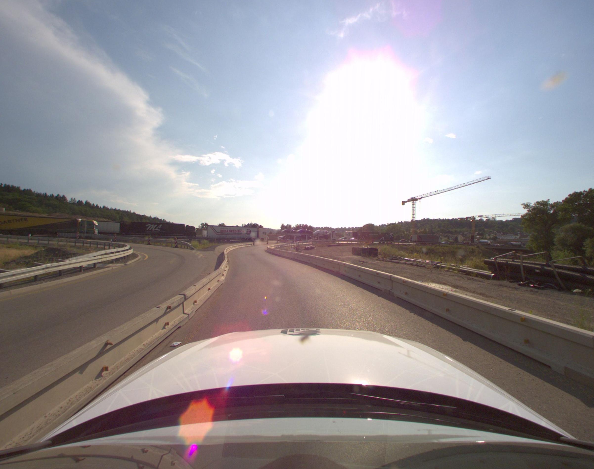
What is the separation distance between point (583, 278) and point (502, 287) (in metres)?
2.55

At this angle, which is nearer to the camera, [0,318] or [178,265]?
[0,318]

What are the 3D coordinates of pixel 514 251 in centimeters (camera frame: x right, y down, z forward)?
(1199, 91, 1325)

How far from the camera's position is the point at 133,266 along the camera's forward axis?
47.1ft

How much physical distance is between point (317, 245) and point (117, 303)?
195 feet

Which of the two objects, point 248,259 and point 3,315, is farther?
point 248,259

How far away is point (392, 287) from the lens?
6.37 m

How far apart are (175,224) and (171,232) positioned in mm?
2032

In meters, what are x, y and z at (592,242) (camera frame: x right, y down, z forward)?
(96.95, 2.56, 78.74)

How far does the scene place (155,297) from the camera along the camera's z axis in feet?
21.5

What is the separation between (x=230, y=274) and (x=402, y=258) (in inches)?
728

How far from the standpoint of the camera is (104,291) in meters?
7.36

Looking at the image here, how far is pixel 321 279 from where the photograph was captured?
881 cm

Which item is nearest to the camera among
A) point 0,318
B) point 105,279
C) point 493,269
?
point 0,318

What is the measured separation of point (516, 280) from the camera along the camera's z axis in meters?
11.6

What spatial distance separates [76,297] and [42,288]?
2.69 m

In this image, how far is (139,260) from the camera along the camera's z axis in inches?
700

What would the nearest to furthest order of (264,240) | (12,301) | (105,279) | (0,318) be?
(0,318) < (12,301) < (105,279) < (264,240)

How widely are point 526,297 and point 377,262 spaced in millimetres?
12680

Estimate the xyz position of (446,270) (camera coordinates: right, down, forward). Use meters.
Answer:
(10.58, 2.49, 16.91)

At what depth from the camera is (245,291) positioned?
7.00m

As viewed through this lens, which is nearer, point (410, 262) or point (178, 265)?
point (178, 265)

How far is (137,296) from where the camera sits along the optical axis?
6612 millimetres
